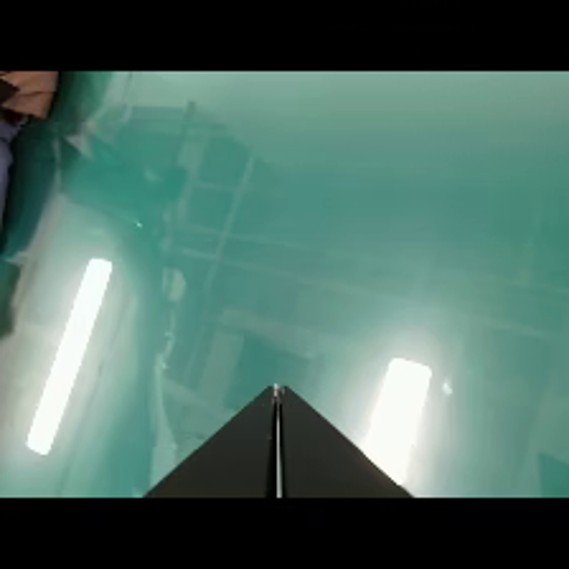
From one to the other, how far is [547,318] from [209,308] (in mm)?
269

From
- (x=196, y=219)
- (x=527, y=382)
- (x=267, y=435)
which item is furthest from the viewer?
(x=196, y=219)

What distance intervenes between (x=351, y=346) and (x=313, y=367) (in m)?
0.034

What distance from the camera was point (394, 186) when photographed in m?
0.445

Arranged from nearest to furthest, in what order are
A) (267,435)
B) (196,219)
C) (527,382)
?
(267,435) → (527,382) → (196,219)

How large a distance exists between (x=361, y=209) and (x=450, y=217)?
7.0cm

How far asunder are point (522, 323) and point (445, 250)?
2.87 inches

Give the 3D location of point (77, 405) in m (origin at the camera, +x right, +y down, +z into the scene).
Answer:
(-0.170, 0.089, 0.582)

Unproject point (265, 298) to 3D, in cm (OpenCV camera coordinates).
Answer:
(1.5, -1.5, 48.9)

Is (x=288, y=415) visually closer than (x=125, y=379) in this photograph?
Yes

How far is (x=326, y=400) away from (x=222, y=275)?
0.495ft

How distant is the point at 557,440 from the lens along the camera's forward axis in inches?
13.94

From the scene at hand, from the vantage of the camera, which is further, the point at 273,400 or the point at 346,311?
the point at 346,311

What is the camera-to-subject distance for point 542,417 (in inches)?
14.22

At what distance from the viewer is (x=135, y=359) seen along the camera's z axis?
55.6 cm

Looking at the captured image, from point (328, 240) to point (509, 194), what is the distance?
0.442ft

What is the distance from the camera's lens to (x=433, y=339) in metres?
0.407

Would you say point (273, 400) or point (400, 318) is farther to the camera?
point (400, 318)

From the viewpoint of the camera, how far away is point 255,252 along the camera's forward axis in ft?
1.657

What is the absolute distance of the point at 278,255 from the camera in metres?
0.492

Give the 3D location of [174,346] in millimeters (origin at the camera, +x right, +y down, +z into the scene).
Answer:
(-67, 28, 535)

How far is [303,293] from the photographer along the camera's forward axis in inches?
18.51

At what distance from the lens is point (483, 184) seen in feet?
1.344
